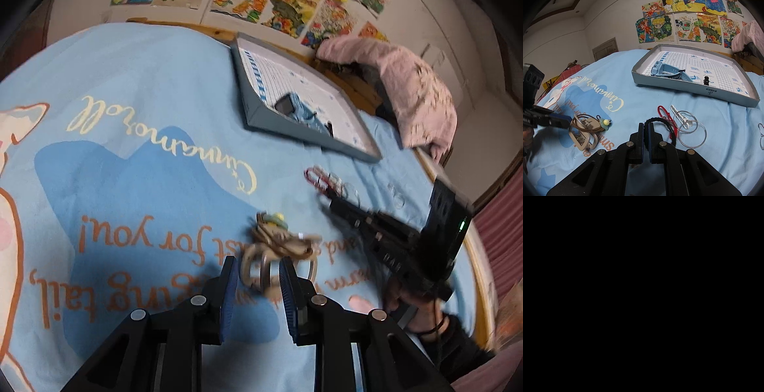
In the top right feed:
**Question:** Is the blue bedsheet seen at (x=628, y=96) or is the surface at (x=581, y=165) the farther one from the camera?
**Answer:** The blue bedsheet seen at (x=628, y=96).

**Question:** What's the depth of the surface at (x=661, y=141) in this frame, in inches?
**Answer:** 3.3in.

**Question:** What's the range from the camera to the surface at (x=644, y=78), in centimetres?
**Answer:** 20.7cm.

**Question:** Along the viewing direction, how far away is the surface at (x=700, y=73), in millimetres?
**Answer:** 217mm.

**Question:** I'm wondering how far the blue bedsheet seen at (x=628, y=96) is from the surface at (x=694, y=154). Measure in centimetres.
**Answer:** 18.7cm.

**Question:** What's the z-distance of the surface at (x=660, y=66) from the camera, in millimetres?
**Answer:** 197mm.

